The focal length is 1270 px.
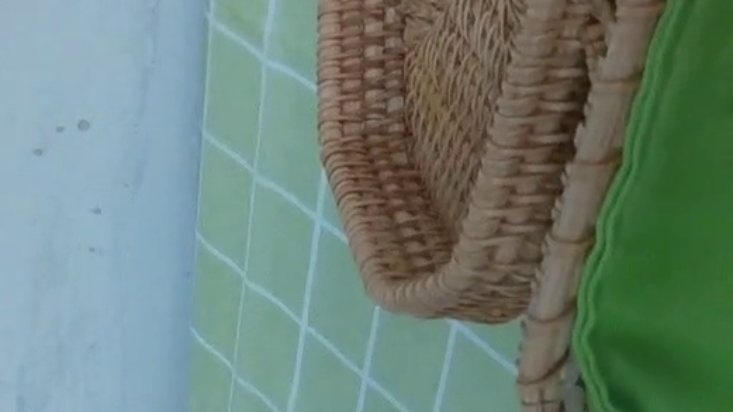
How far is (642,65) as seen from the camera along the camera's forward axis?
0.19 metres

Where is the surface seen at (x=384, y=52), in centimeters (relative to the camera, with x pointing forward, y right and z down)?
(35.9, 0.5, -4.2)

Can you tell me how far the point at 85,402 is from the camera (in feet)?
1.88

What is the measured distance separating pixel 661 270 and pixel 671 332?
0.01 metres

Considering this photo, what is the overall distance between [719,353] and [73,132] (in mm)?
359

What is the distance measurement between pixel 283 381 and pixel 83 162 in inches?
4.63

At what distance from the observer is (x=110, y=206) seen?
0.54 m

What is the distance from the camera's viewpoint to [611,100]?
19.3 cm

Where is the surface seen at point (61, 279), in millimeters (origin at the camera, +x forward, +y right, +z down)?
(539, -124, 31)

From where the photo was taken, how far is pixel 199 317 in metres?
0.58

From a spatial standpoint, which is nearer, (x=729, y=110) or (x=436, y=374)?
(x=729, y=110)

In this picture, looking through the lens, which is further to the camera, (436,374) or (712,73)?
(436,374)

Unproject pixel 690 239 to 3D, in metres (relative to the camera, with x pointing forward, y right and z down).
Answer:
(0.203, 0.053, 0.005)

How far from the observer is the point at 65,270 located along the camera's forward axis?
0.54 m

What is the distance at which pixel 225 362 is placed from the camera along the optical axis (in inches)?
22.39

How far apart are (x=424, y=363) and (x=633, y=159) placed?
0.844ft

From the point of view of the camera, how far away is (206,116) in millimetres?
550

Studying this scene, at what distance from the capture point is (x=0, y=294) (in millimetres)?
525

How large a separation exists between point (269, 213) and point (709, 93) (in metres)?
0.34

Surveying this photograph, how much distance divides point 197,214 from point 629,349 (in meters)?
0.38
